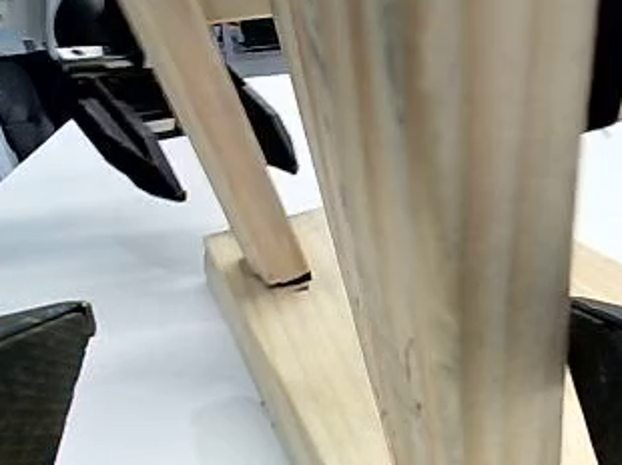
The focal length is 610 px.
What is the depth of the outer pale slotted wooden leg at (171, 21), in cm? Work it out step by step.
Physical size ≈ 2.2 cm
Endpoints: (138, 37), (202, 8)
Size in pixels = √((202 − 138)² + (37 − 8)²) = 70 px
Depth = focal length × physical size ÷ size in pixels = 610 × 2.2 ÷ 70 = 19.2 cm
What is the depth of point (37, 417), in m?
0.08
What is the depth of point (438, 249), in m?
0.08
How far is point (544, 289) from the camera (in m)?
0.08
